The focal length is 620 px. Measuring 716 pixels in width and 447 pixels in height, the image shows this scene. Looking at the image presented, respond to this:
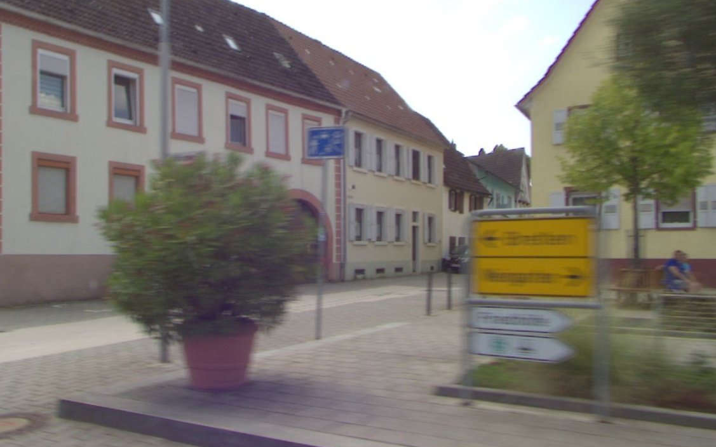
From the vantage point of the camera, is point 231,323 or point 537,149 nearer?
point 231,323

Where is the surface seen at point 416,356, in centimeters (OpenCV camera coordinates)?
(70, 159, 780)

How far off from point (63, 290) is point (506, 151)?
2472 inches

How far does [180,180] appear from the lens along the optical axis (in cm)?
536

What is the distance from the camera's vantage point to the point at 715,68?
18.3 feet

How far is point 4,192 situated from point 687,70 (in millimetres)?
14611

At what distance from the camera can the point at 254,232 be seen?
206 inches

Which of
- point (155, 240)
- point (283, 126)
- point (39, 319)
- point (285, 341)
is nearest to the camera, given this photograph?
point (155, 240)

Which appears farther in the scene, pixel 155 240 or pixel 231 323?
pixel 231 323

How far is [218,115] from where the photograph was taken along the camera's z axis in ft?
67.3

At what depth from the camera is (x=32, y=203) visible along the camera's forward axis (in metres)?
15.1

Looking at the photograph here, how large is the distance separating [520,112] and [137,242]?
22.1 m

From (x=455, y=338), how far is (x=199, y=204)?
5.68 meters

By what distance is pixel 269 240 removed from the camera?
17.3 ft

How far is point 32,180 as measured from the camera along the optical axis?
49.7ft

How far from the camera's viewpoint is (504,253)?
509 cm

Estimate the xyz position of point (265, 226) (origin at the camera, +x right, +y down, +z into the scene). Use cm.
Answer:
(-81, 3, 538)

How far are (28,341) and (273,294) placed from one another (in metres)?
6.20

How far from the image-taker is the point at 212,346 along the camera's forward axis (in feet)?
17.5

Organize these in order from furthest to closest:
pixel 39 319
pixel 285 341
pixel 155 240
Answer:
1. pixel 39 319
2. pixel 285 341
3. pixel 155 240

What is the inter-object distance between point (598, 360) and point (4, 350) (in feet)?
25.7

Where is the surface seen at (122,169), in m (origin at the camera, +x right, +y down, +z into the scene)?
(-6.79, -1.52, 17.36)

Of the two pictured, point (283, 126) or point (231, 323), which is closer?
point (231, 323)
